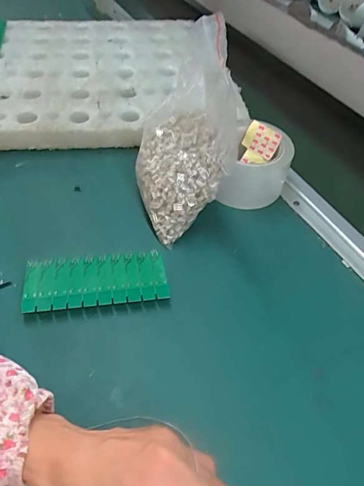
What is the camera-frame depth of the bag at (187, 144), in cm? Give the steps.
Edges: (220, 14), (168, 246)
Real size across the view ≈ 25.8 cm
Size in pixels = √((220 − 168)² + (246 − 14)²) = 238 px
Focal length ≈ 390 px
Depth = focal length × real size ÷ size in pixels = 390 × 25.8 ÷ 238 = 42.3 cm
